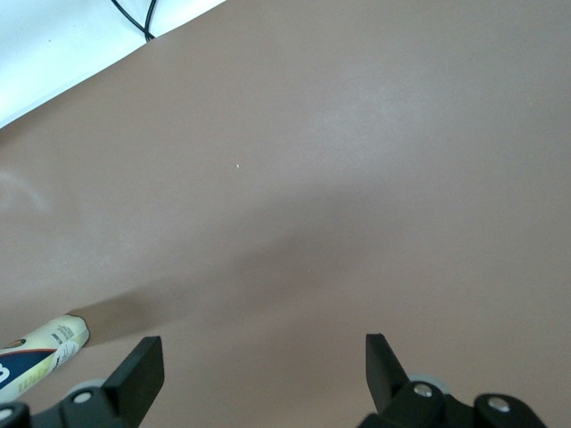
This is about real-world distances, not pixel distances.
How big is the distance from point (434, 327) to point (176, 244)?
455mm

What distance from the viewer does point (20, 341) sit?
0.524 meters

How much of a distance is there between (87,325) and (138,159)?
323 millimetres

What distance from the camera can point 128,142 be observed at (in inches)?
22.61

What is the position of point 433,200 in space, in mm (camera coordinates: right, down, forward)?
(228, -24, 540)

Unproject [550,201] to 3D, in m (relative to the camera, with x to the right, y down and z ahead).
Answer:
(0.403, -0.022, 0.522)

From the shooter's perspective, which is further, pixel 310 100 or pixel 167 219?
pixel 167 219

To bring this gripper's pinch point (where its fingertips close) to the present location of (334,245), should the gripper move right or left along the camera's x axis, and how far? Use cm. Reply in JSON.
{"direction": "right", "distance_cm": 8.7}

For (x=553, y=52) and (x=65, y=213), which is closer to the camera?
(x=553, y=52)

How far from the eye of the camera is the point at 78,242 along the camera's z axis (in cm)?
60.8

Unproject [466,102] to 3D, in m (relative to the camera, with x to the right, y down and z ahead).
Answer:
(0.269, -0.170, 0.515)

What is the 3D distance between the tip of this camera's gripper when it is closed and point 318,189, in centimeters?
40.9

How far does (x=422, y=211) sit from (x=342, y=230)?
0.424 ft

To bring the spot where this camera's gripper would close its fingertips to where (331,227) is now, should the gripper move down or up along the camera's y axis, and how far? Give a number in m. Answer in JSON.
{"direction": "up", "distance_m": 0.040}

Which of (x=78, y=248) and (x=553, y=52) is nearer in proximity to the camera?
(x=553, y=52)

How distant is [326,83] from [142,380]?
0.497 metres

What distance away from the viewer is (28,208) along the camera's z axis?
0.608m

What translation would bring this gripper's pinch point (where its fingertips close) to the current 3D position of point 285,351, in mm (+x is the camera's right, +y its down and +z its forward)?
(8, 178, 436)

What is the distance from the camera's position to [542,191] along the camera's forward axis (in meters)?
0.521

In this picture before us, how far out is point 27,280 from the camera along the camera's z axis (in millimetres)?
629

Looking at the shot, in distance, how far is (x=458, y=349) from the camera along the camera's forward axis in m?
0.570

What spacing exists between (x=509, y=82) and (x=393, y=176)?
216 mm

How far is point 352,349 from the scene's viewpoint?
58.7cm

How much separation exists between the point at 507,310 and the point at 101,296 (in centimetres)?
69.4

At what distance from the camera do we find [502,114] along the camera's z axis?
0.512 m
